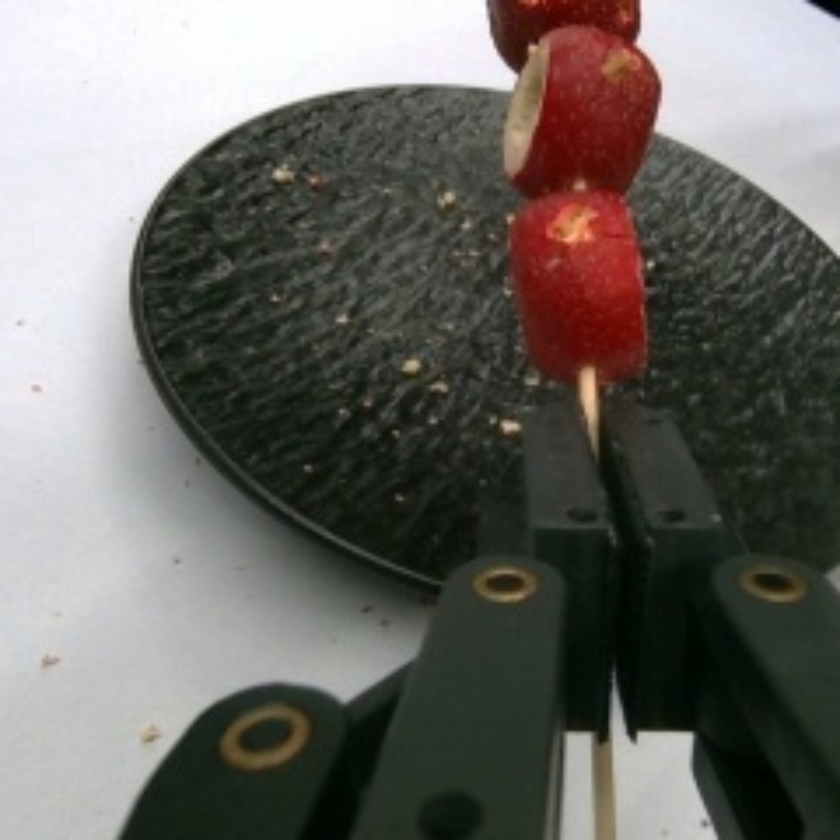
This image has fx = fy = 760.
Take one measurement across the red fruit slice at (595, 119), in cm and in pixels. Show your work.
Real size ≈ 2.3 cm
Endpoints: (514, 101), (654, 132)
Size in the image = sqrt((654 - 514)^2 + (132 - 101)^2) = 143 px
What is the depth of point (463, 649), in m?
0.063
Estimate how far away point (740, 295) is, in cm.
23.8
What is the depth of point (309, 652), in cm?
14.9
